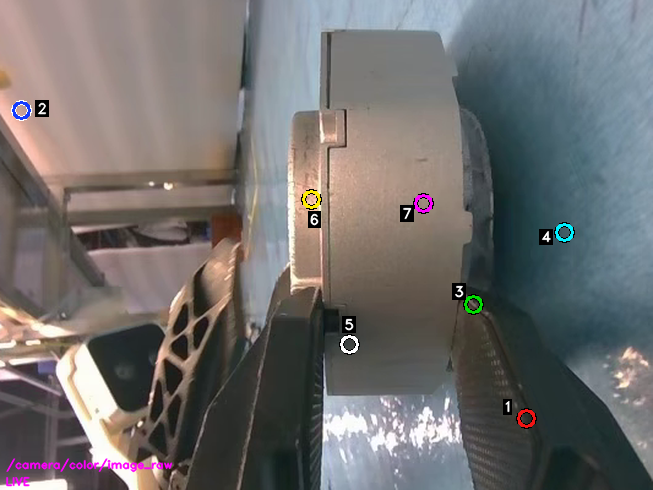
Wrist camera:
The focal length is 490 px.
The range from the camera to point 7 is 84 mm.
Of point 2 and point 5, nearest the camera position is point 5.
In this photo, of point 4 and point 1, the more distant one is point 4.
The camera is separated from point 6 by 90 mm.
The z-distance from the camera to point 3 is 82 mm.
